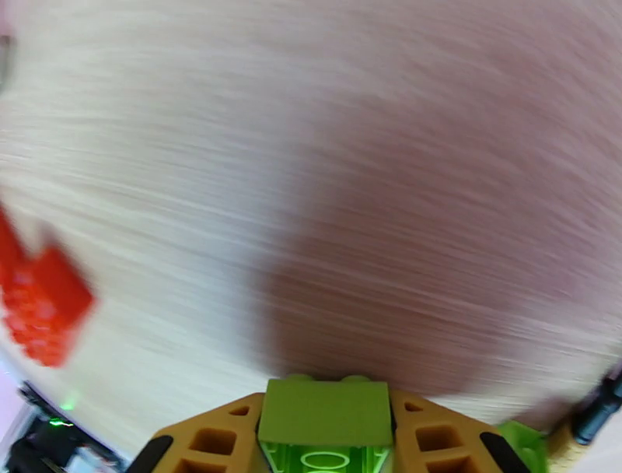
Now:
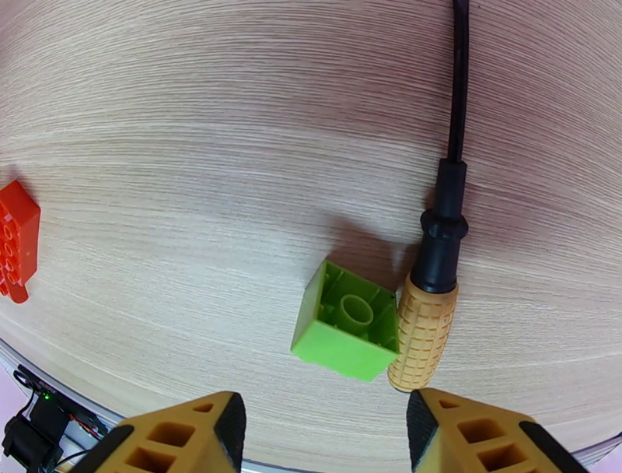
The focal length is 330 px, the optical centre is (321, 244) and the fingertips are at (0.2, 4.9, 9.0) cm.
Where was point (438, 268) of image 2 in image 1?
[595, 429]
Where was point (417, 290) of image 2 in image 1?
[573, 442]
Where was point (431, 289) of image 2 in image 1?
[582, 441]
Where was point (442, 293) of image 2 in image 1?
[586, 445]
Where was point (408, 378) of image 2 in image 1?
out of view
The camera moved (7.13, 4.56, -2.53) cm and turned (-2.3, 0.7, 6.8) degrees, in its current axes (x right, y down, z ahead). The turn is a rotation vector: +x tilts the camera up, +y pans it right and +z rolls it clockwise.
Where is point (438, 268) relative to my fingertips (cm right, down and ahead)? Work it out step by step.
Same point in image 1: (595, 429)
Lens distortion: too large to triangulate
Depth by eye ~ 9.8 cm
Right of the camera = (x - centre x) * depth / focal length = (438 - 321) * 9.8 / 330 = 3.5 cm
Down from the camera = (y - centre y) * depth / focal length = (268 - 244) * 9.8 / 330 = 0.7 cm
Offset = (right, down, depth) - fingertips = (3.5, 0.7, 9.8) - (0.2, 4.9, 9.0) = (3.3, -4.2, 0.8) cm
Between the fingers? no
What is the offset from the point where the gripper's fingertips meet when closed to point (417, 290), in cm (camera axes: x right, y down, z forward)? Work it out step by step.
Same point in image 1: (573, 442)
Lens distortion: too large to triangulate
Depth by eye ~ 10.3 cm
Right of the camera = (x - centre x) * depth / focal length = (417 - 321) * 10.3 / 330 = 3.0 cm
Down from the camera = (y - centre y) * depth / focal length = (290 - 244) * 10.3 / 330 = 1.4 cm
Offset = (right, down, depth) - fingertips = (3.0, 1.4, 10.3) - (0.2, 4.9, 9.0) = (2.8, -3.5, 1.3) cm
Between the fingers? no
